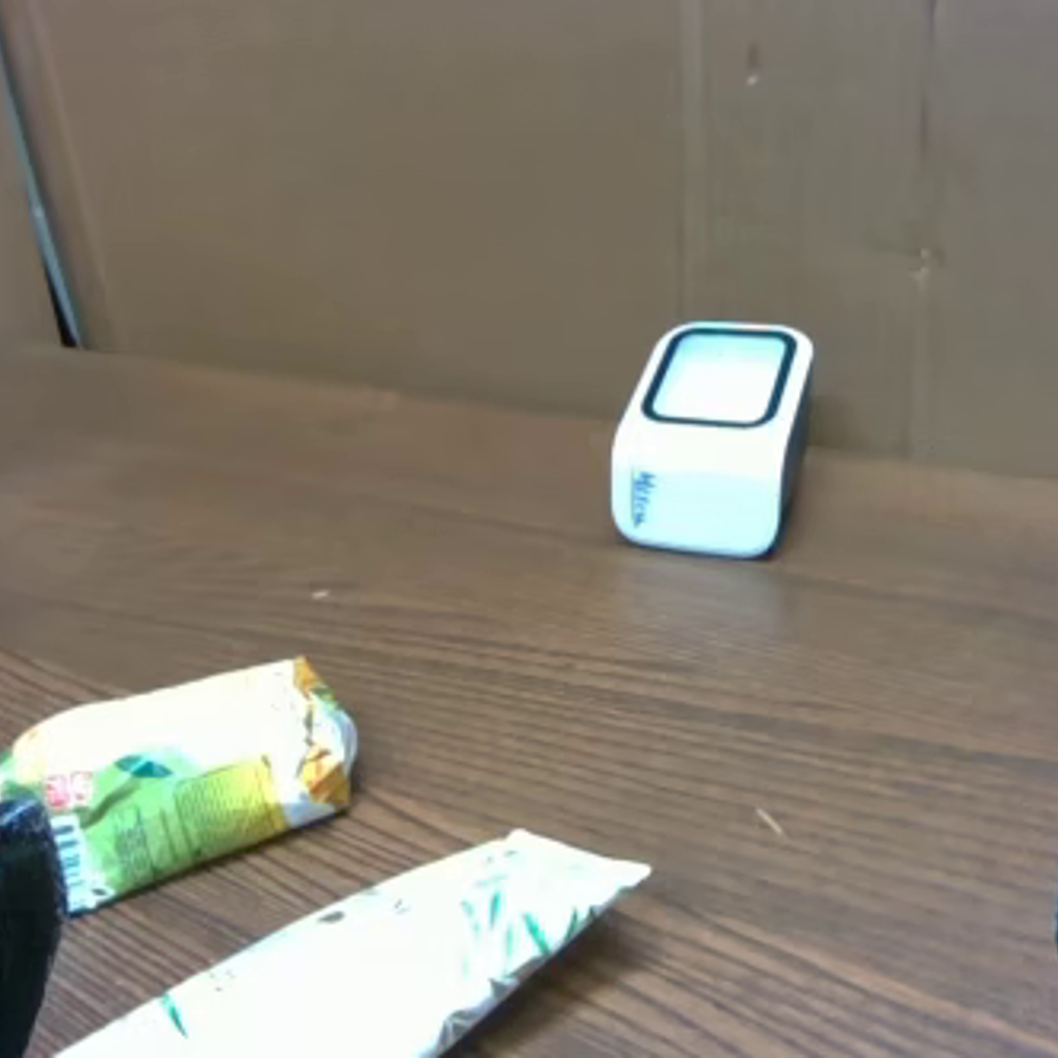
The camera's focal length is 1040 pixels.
1. Do you know how wide the white barcode scanner at [709, 441] is?
Options: 1.0 inches | 3.7 inches | 1.5 inches | 2.4 inches
3.7 inches
2. What distance separates the white barcode scanner at [709, 441] from the packet at [192, 769]?
Options: 48.3 inches | 11.4 inches | 5.6 inches | 23.5 inches
11.4 inches
